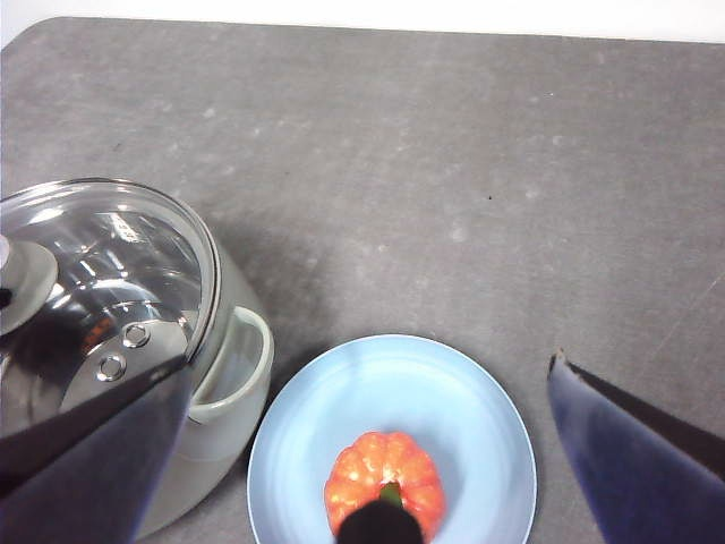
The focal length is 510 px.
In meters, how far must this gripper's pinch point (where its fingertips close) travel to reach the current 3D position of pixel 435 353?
0.278

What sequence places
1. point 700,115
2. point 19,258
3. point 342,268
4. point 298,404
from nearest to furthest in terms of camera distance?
point 19,258 → point 298,404 → point 342,268 → point 700,115

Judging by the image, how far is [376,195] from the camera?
1.759 feet

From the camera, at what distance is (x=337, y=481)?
32.6cm

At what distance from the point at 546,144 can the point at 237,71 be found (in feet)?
1.372

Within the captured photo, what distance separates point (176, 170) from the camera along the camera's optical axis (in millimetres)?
594

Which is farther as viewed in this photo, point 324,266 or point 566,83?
point 566,83

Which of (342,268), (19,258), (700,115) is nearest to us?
(19,258)

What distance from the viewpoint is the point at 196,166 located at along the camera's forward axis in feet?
1.949

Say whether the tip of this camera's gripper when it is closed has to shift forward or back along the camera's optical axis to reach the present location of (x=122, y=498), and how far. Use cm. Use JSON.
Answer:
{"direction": "back", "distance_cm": 3.6}

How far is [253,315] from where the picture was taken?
0.325 metres

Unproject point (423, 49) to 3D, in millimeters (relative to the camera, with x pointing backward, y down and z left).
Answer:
(-671, -290, -67)

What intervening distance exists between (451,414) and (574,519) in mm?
106

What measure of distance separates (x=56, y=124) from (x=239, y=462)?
0.542 m

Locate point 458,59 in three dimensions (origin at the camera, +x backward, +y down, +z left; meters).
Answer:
(-0.650, -0.268, -0.110)

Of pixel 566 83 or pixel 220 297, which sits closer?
pixel 220 297

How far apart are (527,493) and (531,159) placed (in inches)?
13.20

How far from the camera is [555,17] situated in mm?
641

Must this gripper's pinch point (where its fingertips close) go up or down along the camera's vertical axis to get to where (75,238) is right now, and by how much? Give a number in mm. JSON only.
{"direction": "up", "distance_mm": 51}

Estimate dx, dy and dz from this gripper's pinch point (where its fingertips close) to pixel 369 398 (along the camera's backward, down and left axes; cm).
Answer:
(-27.6, 7.7, 0.1)

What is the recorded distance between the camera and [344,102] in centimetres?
62.9

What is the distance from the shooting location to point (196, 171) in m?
0.589

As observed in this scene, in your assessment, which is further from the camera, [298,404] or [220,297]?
[298,404]

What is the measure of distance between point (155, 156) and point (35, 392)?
31.1 cm

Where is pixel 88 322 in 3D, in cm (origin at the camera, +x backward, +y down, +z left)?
(-43.8, 4.4, 24.1)

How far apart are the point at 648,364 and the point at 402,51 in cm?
48.7

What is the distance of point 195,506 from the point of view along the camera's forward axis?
1.250ft
